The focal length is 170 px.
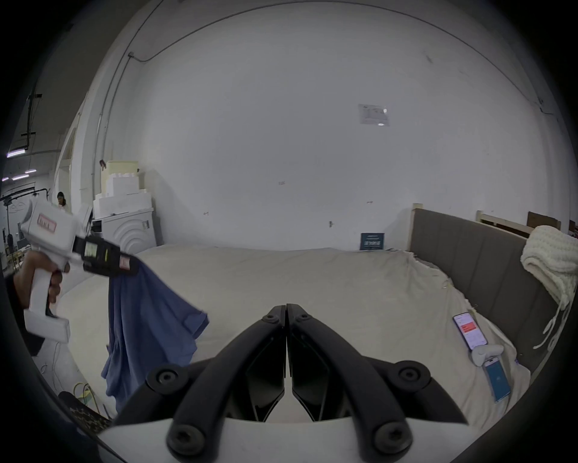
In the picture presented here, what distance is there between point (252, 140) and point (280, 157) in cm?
26.2

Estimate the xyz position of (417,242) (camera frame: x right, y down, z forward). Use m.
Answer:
(0.807, 0.064, 0.879)

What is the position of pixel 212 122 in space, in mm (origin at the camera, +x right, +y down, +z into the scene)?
(-623, -895, 1121)

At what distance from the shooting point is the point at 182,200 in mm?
1316

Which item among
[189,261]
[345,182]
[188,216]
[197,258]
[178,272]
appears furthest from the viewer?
[188,216]

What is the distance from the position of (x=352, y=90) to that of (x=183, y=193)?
1599 mm

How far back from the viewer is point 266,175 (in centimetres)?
115.6

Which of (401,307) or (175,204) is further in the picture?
(175,204)

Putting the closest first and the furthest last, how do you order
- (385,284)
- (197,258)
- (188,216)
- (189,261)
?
(385,284)
(189,261)
(197,258)
(188,216)

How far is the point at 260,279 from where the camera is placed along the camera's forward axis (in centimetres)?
75.9

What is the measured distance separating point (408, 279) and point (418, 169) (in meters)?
0.842

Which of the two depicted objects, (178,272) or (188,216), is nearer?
(178,272)

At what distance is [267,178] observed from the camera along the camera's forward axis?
3.801 ft

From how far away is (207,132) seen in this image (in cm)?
114.7

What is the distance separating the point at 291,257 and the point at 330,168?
63.5cm

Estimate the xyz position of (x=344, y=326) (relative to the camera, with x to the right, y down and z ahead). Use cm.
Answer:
(16.6, 28.5, 44.9)

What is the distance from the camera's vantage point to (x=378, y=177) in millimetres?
1034

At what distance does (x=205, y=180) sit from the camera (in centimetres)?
123.9

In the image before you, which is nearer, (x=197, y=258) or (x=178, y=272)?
(x=178, y=272)

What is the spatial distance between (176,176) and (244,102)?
0.873 meters

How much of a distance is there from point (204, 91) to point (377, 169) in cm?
159.4

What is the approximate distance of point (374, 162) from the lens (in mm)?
1014

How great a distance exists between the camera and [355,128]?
3.218 ft
